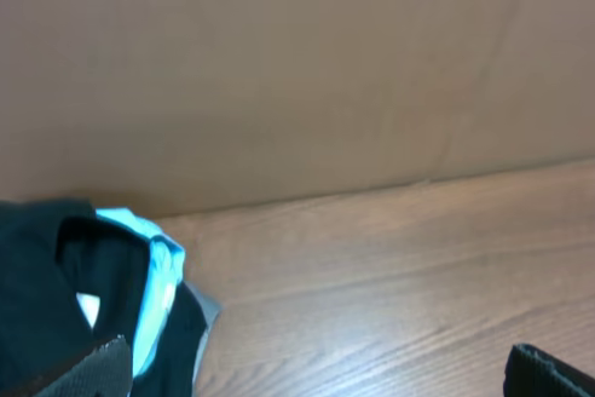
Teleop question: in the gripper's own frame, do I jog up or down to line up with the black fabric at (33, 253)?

down

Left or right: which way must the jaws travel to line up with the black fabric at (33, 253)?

left

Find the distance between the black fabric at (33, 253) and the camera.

0.341 meters

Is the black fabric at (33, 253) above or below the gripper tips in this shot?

above

